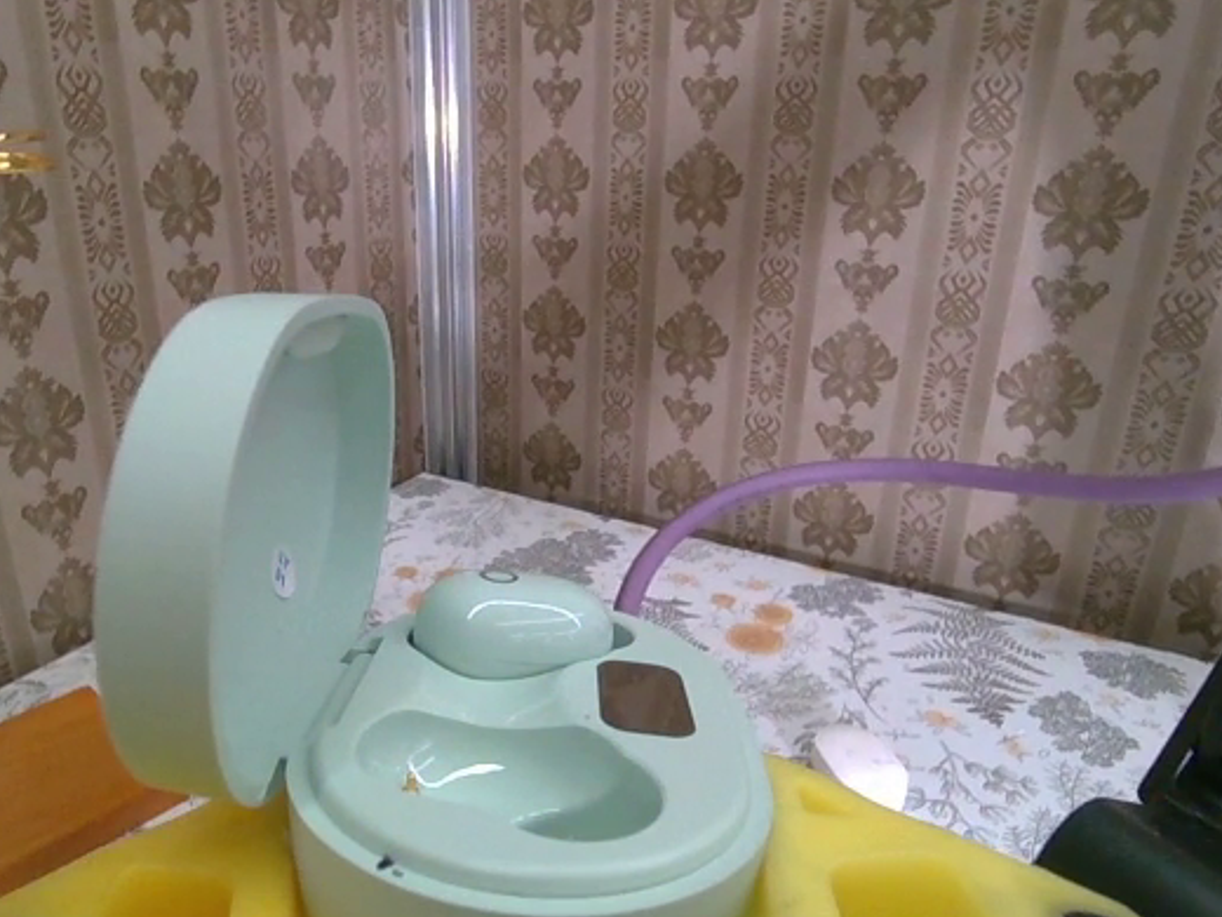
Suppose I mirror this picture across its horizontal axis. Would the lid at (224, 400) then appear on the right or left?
left

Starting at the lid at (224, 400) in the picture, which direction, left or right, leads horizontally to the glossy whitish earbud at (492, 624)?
right

